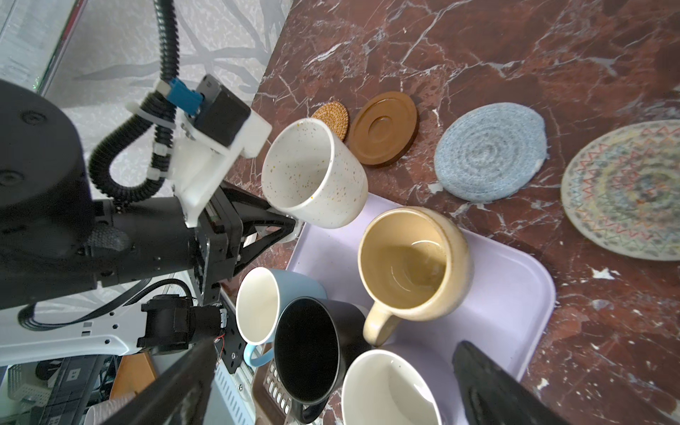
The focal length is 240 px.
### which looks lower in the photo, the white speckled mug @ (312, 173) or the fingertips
the fingertips

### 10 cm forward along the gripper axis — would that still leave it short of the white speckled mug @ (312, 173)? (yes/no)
yes

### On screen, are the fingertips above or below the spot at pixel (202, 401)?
above

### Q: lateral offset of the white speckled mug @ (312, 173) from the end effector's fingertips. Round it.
2 cm left

